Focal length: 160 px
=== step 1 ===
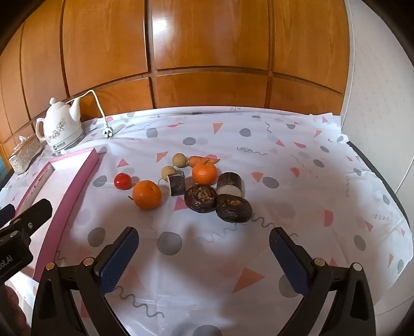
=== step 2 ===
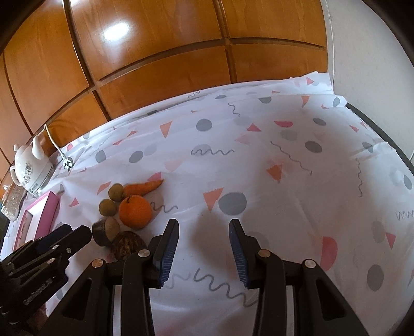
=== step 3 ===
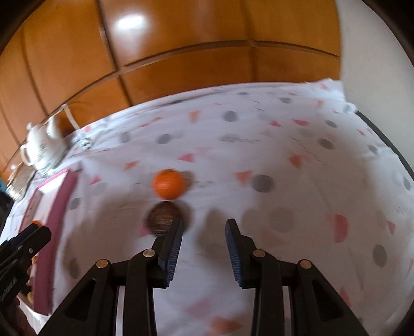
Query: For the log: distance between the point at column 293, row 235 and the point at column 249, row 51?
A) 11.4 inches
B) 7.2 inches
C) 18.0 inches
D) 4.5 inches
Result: C) 18.0 inches
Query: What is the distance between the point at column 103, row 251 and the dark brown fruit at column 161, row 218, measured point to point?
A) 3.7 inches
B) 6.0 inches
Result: A) 3.7 inches
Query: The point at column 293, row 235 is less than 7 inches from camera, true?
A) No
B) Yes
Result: B) Yes
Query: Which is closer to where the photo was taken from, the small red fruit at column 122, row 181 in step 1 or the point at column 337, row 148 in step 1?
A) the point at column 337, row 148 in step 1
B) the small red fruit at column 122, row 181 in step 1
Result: B) the small red fruit at column 122, row 181 in step 1
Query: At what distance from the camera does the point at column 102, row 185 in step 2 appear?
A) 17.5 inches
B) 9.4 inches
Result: B) 9.4 inches
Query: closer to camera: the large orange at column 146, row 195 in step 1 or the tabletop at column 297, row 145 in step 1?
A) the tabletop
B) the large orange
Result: B) the large orange
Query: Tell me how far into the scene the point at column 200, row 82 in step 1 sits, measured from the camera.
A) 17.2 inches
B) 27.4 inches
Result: A) 17.2 inches
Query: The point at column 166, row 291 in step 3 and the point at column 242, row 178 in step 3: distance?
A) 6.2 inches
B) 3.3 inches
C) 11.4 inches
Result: A) 6.2 inches
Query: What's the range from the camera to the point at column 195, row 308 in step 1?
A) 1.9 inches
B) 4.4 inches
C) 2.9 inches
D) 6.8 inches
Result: B) 4.4 inches
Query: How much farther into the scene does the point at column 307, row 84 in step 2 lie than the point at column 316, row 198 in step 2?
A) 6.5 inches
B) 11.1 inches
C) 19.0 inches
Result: A) 6.5 inches
